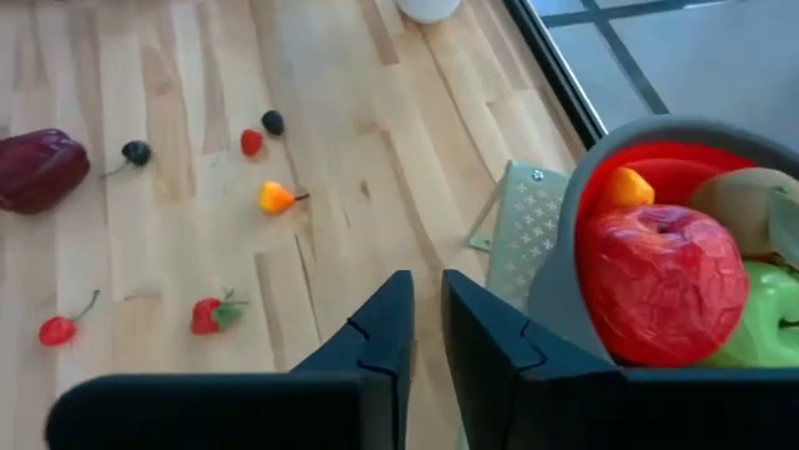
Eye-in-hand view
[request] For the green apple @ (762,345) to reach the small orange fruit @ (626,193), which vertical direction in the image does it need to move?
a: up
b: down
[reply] a
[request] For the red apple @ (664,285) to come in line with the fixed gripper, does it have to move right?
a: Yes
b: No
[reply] b
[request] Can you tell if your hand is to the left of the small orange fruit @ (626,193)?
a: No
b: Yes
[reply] b
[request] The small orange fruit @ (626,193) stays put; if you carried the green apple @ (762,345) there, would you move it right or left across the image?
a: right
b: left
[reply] b
